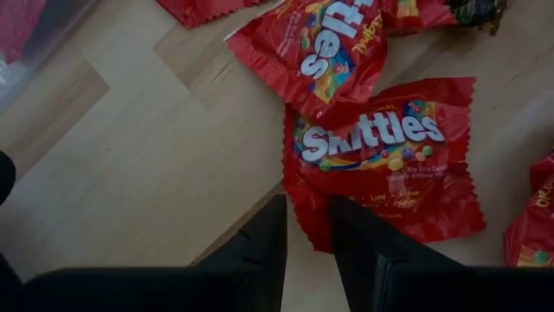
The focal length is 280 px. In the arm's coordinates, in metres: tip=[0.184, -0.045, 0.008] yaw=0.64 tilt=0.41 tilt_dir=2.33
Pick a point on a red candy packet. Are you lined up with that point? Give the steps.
Red candy packet: pixel (395, 165)
Where the gripper would land: (304, 207)
Offset right in the image ≈ 0.031 m
Offset up in the image ≈ 0.016 m
Image right, in the arm's axes = (cos(yaw), sin(yaw)) = (cos(0.64), sin(0.64)) = (0.802, 0.597)
Image up, in the arm's axes = (-sin(yaw), cos(yaw)) = (-0.597, 0.802)
Move = offset right × image right + offset up × image up = 0.031 × (0.802, 0.597) + 0.016 × (-0.597, 0.802) = (0.015, 0.031) m
Target = tip + move = (0.184, -0.045) + (0.015, 0.031) = (0.199, -0.014) m
Length of the move = √(0.015² + 0.031²) = 0.034 m
Lined up (within 0.02 m)? 0.034 ≥ 0.02, so no
